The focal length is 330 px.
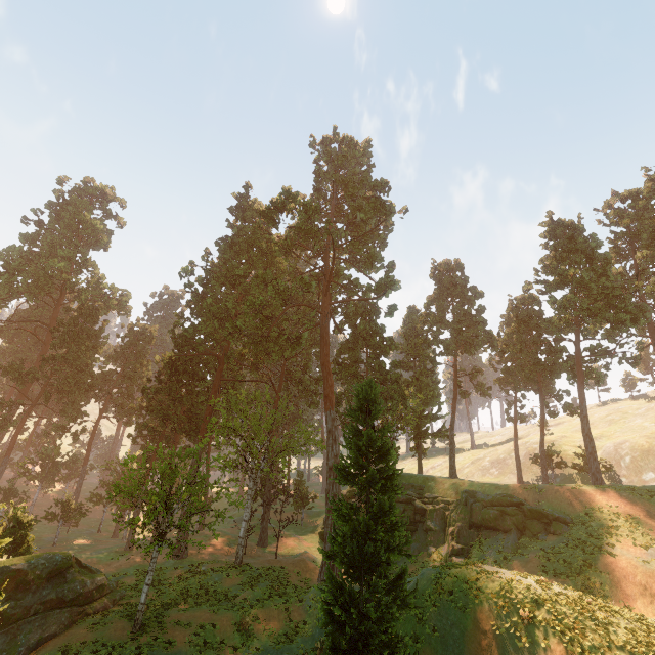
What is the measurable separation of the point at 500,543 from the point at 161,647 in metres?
25.3

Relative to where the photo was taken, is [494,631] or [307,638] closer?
[494,631]

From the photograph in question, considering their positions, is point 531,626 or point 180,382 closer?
point 531,626

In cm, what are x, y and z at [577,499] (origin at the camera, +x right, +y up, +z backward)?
(2094, -1443, -2741)

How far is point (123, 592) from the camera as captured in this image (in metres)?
24.1

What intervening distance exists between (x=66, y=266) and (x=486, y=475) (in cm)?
7343

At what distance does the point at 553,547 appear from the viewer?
24391mm

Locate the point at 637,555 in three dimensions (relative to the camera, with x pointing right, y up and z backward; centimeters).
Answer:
(2066, -1520, -2186)

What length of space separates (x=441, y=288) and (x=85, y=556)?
5136 cm

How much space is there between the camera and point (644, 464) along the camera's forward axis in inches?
1560

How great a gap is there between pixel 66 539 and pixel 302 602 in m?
32.9

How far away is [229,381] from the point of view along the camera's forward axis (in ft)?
137

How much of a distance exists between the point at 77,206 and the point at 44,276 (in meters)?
16.3

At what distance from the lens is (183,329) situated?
42.9 meters

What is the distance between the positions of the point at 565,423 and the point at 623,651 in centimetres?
6312

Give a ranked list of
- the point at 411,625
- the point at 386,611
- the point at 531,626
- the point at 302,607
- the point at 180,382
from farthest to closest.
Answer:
the point at 180,382
the point at 302,607
the point at 411,625
the point at 531,626
the point at 386,611

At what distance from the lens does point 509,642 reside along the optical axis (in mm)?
16203

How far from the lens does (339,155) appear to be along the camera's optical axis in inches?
1646

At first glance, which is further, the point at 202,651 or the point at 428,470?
the point at 428,470

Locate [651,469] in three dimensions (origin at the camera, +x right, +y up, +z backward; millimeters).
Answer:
(38233, -16731, -38656)

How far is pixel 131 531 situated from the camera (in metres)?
35.0

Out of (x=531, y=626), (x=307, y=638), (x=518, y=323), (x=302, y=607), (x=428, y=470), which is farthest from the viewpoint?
(x=428, y=470)

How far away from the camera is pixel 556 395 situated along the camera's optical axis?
1515 inches
